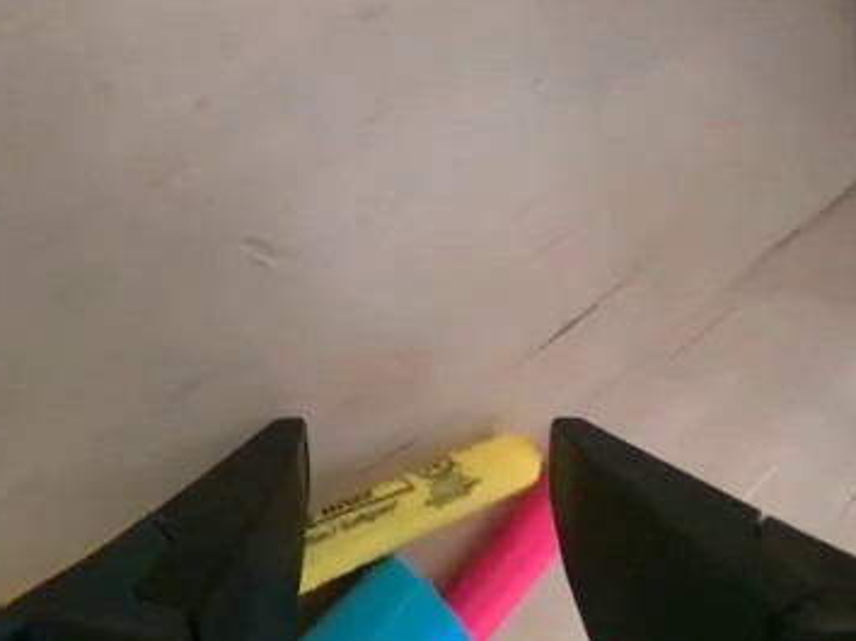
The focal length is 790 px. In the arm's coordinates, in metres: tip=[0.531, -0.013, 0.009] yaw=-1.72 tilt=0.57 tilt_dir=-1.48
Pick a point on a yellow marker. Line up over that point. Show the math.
Yellow marker: pixel (395, 511)
Spot straight below the gripper: (423, 454)
Error right in the picture ≈ -0.007 m
Error up in the picture ≈ -0.006 m
Picture right, in the arm's axes = (cos(yaw), sin(yaw)) = (cos(-1.72), sin(-1.72)) = (-0.149, -0.989)
Picture up, in the arm's axes = (-sin(yaw), cos(yaw)) = (0.989, -0.149)
Move = error right · picture right + error up · picture up = -0.007 · (-0.149, -0.989) + (-0.006) · (0.989, -0.149) = (-0.005, 0.008) m
Goal = tip + move = (0.531, -0.013) + (-0.005, 0.008) = (0.526, -0.005) m
Distance to move = √((-0.005)² + 0.008²) = 0.009 m
Already lined up (within 0.02 m)? 0.009 < 0.02, so yes
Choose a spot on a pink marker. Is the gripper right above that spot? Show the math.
Pink marker: pixel (518, 555)
Spot straight below the gripper: (423, 454)
Error right in the picture ≈ 0.018 m
Error up in the picture ≈ -0.022 m
Picture right, in the arm's axes = (cos(yaw), sin(yaw)) = (cos(-1.72), sin(-1.72)) = (-0.149, -0.989)
Picture up, in the arm's axes = (-sin(yaw), cos(yaw)) = (0.989, -0.149)
Move = error right · picture right + error up · picture up = 0.018 · (-0.149, -0.989) + (-0.022) · (0.989, -0.149) = (-0.024, -0.015) m
Goal = tip + move = (0.531, -0.013) + (-0.024, -0.015) = (0.507, -0.028) m
Distance to move = √((-0.024)² + (-0.015)²) = 0.028 m
Lined up (within 0.02 m)? 0.028 ≥ 0.02, so no
